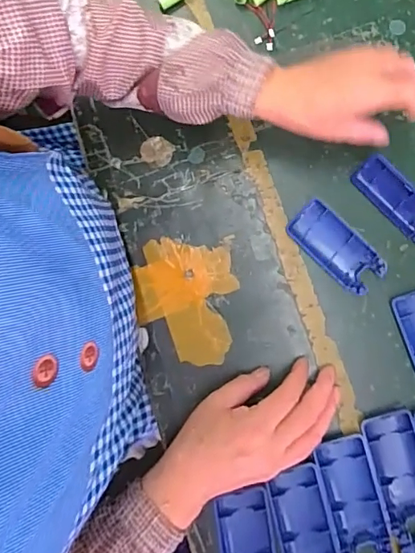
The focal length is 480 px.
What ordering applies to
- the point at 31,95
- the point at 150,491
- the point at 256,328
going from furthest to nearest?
the point at 256,328, the point at 150,491, the point at 31,95

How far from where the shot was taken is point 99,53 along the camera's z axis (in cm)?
36.1

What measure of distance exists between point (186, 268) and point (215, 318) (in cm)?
5.4

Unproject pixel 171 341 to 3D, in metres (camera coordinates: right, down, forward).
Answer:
(-0.030, 0.053, 0.473)

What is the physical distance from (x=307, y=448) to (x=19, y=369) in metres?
0.249

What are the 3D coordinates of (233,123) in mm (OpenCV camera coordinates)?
(27, -158, 468)

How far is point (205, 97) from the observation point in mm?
371

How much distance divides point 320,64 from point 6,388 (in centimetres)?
31.4

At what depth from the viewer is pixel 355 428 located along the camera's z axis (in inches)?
17.57

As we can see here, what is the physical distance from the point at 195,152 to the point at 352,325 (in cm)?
22.6

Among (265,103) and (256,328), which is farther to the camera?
(256,328)

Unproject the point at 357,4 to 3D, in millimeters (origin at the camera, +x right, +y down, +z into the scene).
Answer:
(163, -294, 457)

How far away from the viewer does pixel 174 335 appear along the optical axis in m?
0.473

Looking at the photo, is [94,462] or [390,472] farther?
[390,472]

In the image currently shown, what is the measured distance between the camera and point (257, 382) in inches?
17.34

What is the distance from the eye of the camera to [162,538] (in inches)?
16.48

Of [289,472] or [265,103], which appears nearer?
[265,103]

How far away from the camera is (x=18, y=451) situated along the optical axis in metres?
0.281

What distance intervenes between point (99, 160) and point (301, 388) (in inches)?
11.36

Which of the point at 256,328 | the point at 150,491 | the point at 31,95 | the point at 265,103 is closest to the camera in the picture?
the point at 31,95

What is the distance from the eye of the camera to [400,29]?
450 millimetres

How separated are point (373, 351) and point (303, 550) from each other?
16.9 cm

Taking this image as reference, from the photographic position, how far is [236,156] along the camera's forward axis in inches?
18.51
